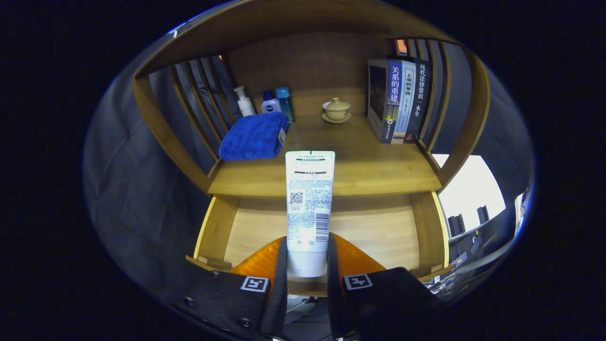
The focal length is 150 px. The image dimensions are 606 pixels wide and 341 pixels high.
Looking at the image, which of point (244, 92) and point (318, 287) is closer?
point (318, 287)

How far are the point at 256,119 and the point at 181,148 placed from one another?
0.801 ft

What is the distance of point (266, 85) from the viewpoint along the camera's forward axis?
0.415 m

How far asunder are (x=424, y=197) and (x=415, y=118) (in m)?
0.212

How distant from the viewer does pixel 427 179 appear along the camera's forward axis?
25.6 cm

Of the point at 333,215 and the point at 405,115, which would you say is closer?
the point at 405,115

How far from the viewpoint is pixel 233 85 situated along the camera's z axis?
0.382m

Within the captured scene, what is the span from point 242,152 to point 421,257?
520 millimetres

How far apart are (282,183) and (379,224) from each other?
0.253m

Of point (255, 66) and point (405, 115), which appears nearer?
point (405, 115)

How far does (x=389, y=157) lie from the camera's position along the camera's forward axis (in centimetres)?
31.6

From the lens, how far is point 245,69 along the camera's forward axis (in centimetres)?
35.6

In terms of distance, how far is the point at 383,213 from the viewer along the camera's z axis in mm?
344

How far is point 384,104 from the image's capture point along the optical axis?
0.923ft

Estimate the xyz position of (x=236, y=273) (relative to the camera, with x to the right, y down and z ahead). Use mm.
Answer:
(-44, 68, 70)

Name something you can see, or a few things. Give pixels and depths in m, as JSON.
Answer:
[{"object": "white tube", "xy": [309, 208], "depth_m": 0.119}, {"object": "blue towel", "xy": [253, 137], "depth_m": 0.354}, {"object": "open drawer", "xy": [379, 227], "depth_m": 0.324}]

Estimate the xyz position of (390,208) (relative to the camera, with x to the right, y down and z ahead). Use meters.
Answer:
(0.212, 0.093, 0.350)

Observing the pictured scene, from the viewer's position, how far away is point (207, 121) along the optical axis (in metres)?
0.313
